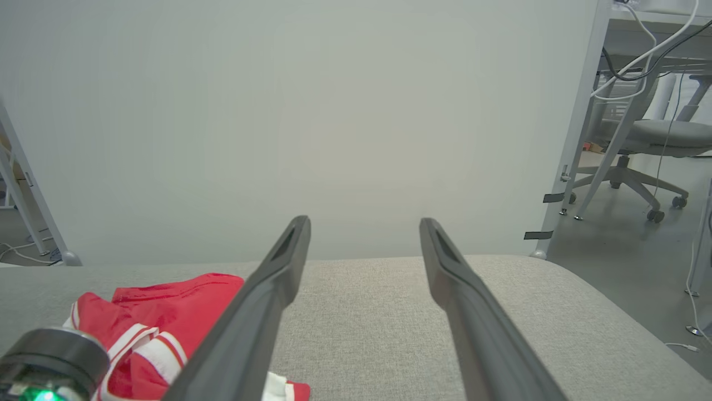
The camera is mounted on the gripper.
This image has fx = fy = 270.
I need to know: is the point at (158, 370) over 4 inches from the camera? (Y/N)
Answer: Y
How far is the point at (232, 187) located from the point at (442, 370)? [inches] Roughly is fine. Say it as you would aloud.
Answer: Twenty-one inches
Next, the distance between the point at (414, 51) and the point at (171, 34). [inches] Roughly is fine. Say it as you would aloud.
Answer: Seventeen inches
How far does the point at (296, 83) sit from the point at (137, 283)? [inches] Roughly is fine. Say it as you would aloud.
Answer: Sixteen inches
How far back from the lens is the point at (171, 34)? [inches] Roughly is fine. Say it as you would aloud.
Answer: Nineteen inches
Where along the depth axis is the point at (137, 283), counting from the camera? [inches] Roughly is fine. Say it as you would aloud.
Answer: Fourteen inches
